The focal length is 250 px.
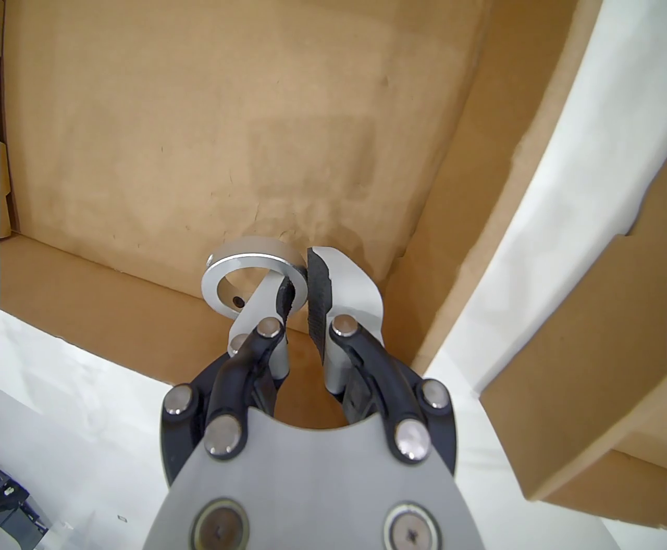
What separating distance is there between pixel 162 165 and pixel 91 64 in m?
0.070

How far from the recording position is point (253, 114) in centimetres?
13.2

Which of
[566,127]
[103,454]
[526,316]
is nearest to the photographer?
[566,127]

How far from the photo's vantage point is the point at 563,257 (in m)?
0.132

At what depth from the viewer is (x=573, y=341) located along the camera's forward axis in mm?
124

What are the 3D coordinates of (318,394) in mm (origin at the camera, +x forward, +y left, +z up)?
(136, 1, -70)

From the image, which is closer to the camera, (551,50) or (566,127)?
(551,50)

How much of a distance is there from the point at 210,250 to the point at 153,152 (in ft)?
0.221

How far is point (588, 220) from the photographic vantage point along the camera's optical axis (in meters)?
0.123

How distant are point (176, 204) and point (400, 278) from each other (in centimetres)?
14.5

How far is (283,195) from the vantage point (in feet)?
0.475

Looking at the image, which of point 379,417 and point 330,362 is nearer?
point 379,417

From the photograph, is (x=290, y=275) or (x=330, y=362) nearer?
(x=330, y=362)

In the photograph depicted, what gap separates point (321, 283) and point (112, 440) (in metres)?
0.382

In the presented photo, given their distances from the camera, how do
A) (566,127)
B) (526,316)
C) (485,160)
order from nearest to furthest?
(485,160)
(566,127)
(526,316)

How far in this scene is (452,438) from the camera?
6.2cm

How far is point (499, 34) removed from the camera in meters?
0.092

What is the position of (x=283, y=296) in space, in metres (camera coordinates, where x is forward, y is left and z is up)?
(0.112, 0.017, -0.013)

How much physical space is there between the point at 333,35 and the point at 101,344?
199mm

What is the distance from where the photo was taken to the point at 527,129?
70 millimetres

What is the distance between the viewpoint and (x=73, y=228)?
18.2 centimetres

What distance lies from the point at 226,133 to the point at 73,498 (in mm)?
811

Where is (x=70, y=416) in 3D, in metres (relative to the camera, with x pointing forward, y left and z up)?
(0.299, 0.315, -0.191)
